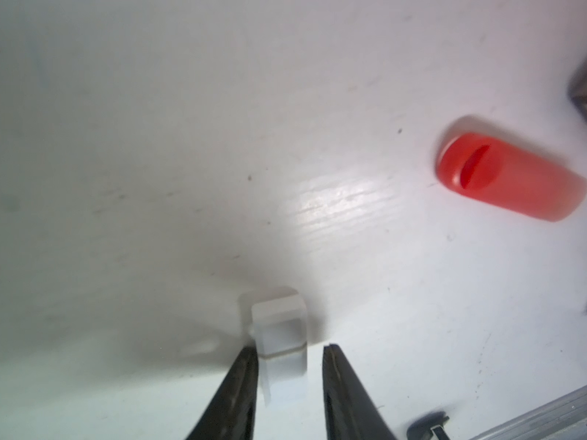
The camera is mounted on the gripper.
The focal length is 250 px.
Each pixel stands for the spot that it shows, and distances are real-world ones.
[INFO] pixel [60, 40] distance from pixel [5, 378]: 9.0 cm
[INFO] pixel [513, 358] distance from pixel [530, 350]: 1.2 cm
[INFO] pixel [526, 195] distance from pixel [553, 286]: 7.8 cm
